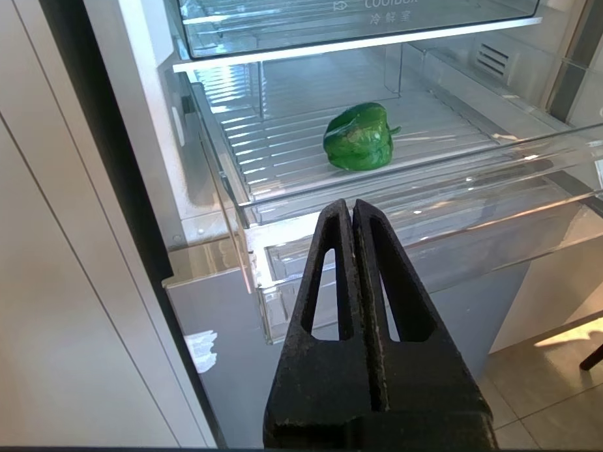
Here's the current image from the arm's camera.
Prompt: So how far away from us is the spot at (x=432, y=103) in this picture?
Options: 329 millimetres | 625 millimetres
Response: 625 millimetres

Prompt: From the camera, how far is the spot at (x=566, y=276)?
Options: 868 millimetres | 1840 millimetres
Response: 868 millimetres

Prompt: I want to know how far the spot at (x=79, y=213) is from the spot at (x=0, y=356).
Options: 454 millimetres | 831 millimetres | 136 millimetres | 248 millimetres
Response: 248 millimetres

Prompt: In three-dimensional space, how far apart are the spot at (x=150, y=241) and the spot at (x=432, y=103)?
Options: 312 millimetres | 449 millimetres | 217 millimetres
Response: 449 millimetres

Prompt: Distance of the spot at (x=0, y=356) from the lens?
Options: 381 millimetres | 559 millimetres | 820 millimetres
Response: 559 millimetres

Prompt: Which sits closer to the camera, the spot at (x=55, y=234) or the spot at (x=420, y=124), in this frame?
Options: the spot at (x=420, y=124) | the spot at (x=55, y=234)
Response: the spot at (x=55, y=234)

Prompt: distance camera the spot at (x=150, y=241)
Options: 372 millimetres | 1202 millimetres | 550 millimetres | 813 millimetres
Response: 550 millimetres

